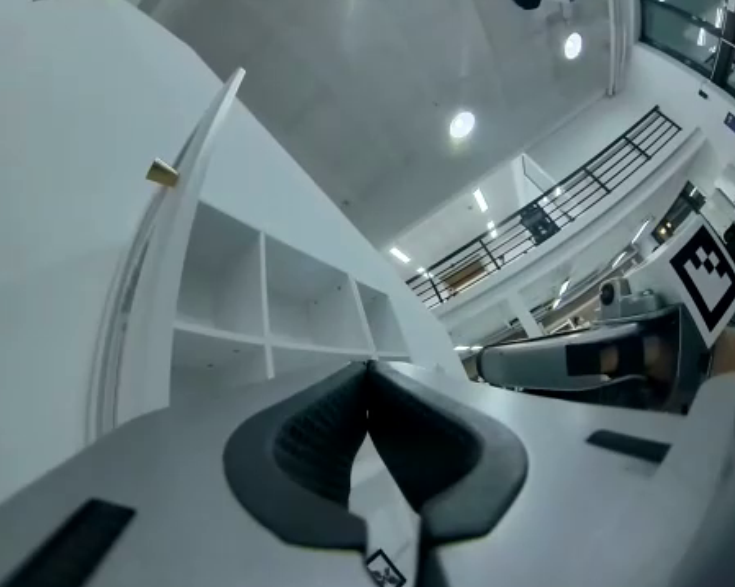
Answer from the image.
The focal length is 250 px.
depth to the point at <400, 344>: 1106 mm.
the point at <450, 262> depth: 5412 mm.
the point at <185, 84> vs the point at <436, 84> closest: The point at <185, 84>.
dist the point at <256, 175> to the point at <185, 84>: 810 mm.
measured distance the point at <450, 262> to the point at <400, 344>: 4733 mm.
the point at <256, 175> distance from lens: 1229 mm.
